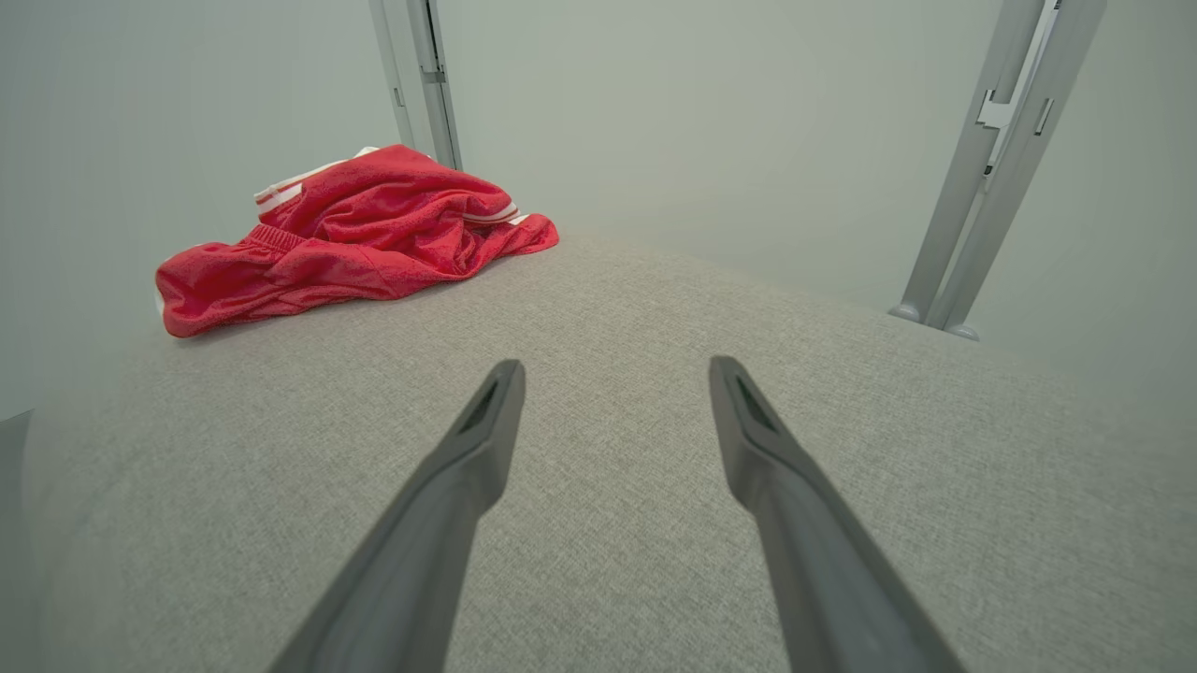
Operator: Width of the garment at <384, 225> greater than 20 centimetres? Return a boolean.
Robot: False
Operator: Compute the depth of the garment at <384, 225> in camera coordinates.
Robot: 37.1 centimetres or so.
